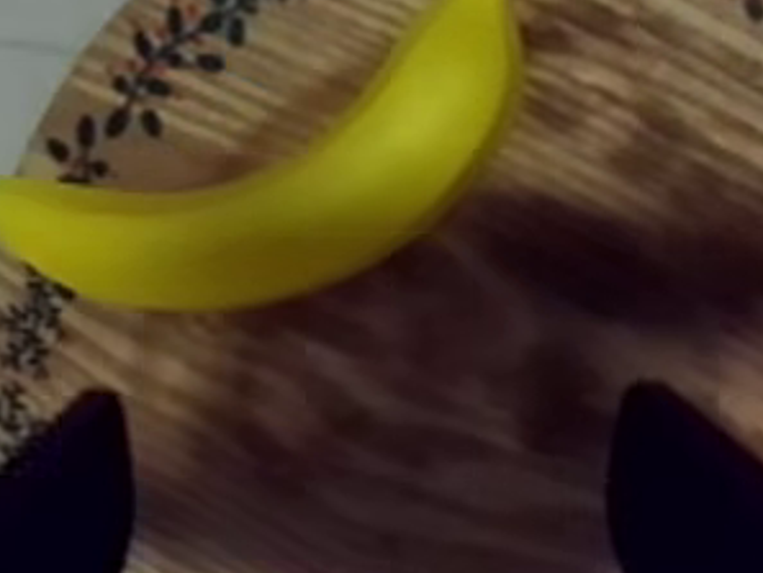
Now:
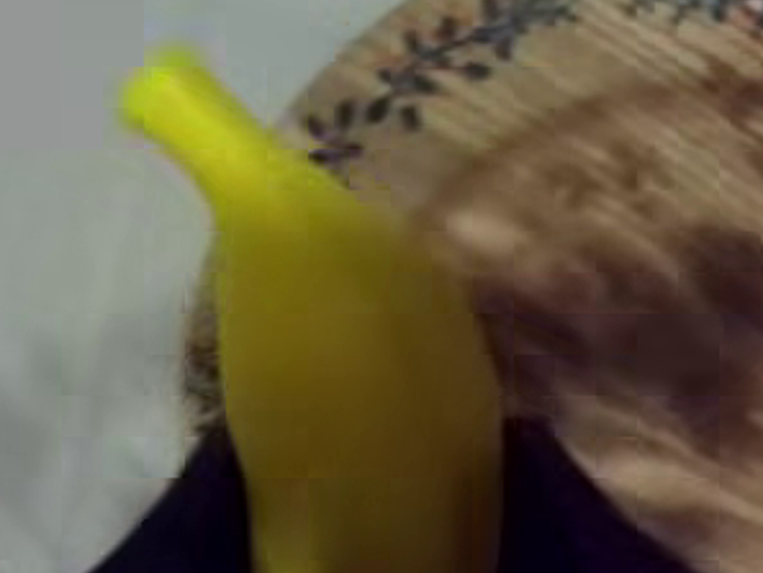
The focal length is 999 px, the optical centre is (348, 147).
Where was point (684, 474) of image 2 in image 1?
[521, 473]
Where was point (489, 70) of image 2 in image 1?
[223, 60]
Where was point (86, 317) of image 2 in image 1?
out of view
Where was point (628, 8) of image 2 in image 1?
out of view
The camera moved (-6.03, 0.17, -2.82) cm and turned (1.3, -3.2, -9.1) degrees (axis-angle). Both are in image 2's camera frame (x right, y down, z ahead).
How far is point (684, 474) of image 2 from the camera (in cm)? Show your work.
In image 1: (521, 473)
Lens distortion: too large to triangulate
Depth ~ 29.6 cm
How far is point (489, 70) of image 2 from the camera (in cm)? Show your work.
In image 1: (223, 60)
Lens distortion: small
With the camera's turn undone = (223, 60) rotated by (-1.3, 3.2, 9.1) degrees = (293, 69)
Disparity in x = 293 - 489 = -196 px
Pixels from centre = 293 - 348 = -55 px
Depth = (focal length * move right - pixels from centre * move ahead) / disparity = (999 * (-6.03) - (-55) * (-2.82)) / (-196) = (-6023.97 - 155.1) / (-196) = -6179.07 / (-196) = 31.5 cm
